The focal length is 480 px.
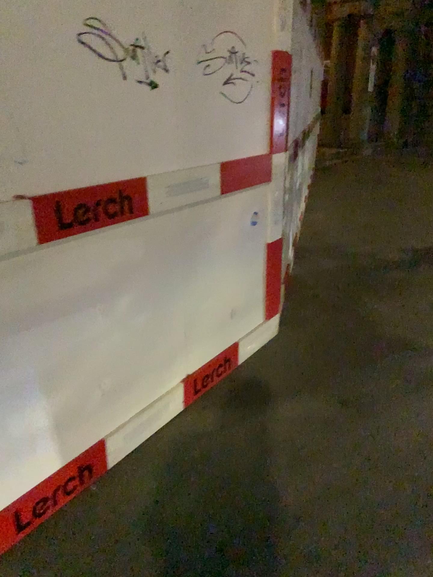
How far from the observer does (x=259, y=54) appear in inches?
89.7

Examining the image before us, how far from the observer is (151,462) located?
1205 millimetres

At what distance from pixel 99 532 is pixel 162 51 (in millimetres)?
1320

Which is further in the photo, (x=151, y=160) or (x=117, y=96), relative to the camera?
(x=117, y=96)

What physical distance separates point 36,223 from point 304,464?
1.20 m

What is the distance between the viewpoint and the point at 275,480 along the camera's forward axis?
1.60m

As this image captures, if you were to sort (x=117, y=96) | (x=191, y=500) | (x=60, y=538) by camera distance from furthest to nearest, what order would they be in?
1. (x=117, y=96)
2. (x=60, y=538)
3. (x=191, y=500)

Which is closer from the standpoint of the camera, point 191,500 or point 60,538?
point 191,500

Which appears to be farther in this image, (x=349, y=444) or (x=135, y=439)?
(x=349, y=444)

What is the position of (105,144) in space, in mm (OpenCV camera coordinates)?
(-380, -478, 1652)

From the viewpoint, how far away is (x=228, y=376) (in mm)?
1302

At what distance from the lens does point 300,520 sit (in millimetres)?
1559

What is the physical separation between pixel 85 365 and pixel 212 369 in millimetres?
332

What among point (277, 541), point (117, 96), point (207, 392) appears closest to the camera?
point (207, 392)

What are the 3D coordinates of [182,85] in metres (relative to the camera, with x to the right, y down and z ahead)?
(-0.11, -0.65, 1.57)

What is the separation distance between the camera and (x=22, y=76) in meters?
1.36

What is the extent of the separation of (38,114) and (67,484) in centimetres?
104

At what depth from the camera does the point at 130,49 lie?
4.30 ft

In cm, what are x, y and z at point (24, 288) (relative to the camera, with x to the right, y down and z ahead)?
(-60, 2, 150)

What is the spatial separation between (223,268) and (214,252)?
5cm

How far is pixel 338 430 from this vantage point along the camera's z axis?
1.61 meters

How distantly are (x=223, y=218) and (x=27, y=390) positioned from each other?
0.69m

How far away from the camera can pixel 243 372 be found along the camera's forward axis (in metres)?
1.32
